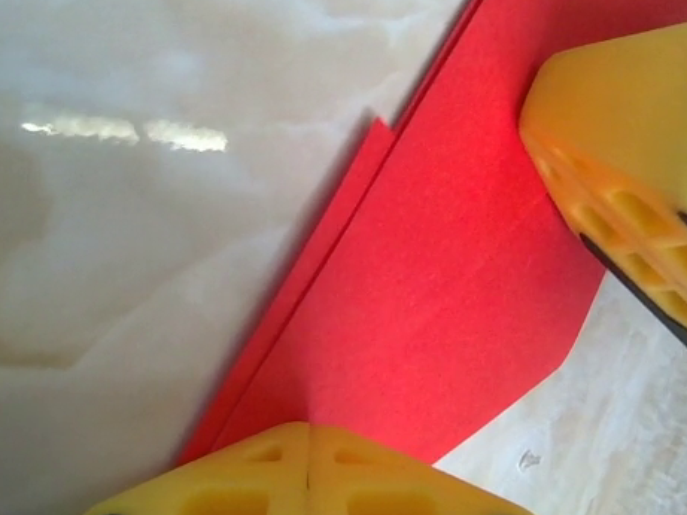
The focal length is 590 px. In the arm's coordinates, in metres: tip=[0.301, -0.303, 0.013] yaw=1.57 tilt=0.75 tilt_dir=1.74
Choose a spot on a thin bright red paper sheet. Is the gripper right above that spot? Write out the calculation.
Thin bright red paper sheet: pixel (437, 292)
Going straight down, the gripper lands at: (298, 447)
Gap right in the picture ≈ 0.034 m
Gap up in the picture ≈ 0.018 m
Picture right, in the arm's axes = (cos(yaw), sin(yaw)) = (cos(1.57), sin(1.57)) = (0.001, 1.000)
Picture up, in the arm's axes = (-sin(yaw), cos(yaw)) = (-1.000, 0.001)
Move = gap right × picture right + gap up × picture up = 0.034 × (0.001, 1.000) + 0.018 × (-1.000, 0.001) = (-0.018, 0.034) m
Target = tip + move = (0.301, -0.303) + (-0.018, 0.034) = (0.283, -0.269) m
Length of the move = √((-0.018)² + 0.034²) = 0.038 m
Lined up (within 0.02 m)? 0.038 ≥ 0.02, so no
